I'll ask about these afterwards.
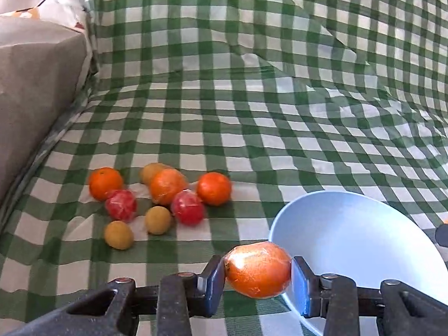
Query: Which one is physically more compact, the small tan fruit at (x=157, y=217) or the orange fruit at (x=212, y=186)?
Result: small tan fruit
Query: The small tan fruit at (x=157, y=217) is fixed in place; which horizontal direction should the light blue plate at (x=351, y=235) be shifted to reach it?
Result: left
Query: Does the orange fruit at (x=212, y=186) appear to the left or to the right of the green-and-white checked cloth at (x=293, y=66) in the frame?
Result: left
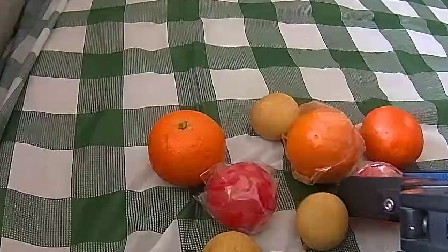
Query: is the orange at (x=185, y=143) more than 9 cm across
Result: no
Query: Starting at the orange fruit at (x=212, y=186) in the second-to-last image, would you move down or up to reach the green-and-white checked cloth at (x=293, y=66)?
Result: up
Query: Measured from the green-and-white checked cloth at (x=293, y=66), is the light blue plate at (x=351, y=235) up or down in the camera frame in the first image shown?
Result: down
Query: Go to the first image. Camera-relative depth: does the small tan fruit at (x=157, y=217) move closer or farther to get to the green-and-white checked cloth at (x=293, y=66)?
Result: farther
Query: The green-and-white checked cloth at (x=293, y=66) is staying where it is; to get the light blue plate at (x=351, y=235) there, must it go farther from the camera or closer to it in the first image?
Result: farther
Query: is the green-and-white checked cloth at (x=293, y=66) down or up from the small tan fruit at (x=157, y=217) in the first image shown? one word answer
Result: up
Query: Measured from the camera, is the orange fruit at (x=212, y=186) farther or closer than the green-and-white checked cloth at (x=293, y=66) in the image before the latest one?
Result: closer
